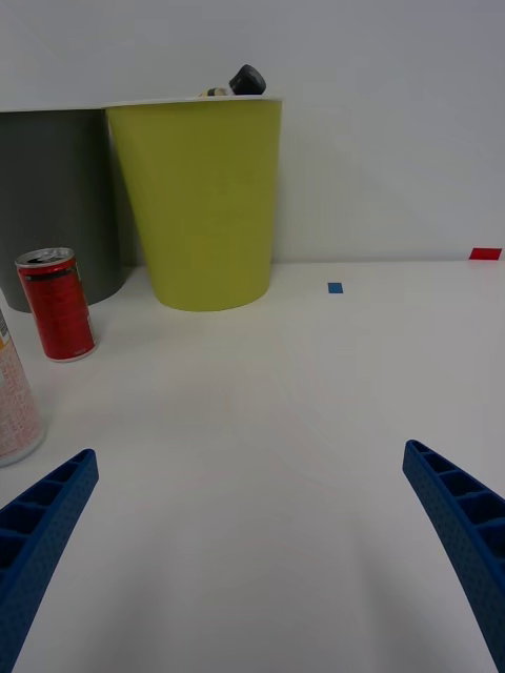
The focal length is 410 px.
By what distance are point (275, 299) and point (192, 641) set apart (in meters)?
0.399

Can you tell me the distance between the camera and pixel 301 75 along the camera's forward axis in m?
0.529

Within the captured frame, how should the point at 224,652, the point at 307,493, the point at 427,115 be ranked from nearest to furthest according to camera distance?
the point at 224,652 → the point at 307,493 → the point at 427,115

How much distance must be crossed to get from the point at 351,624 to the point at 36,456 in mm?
239

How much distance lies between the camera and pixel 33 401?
1.010 feet

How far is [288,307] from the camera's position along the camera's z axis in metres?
0.514

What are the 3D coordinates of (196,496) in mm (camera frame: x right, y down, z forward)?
(-36, 105, 270)

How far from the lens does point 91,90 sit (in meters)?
0.548

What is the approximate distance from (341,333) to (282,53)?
1.205 ft

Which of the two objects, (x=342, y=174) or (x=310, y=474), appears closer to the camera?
(x=310, y=474)

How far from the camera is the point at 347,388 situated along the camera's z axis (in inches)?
14.38

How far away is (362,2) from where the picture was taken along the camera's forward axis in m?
0.489

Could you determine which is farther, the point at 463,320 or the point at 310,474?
the point at 463,320

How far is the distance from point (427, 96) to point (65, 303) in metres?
0.518

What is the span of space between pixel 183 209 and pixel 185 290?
9.9 cm

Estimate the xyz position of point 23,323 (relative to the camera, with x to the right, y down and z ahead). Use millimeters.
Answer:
(-278, -17, 502)

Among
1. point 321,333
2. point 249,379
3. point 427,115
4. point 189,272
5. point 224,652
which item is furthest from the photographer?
point 427,115

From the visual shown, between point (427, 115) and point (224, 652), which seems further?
point (427, 115)

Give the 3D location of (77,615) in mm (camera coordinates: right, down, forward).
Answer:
(-88, 142, 208)

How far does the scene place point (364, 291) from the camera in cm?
54.8

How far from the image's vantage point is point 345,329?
1.510 ft

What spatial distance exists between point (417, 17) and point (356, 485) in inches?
21.64

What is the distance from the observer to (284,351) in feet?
1.392
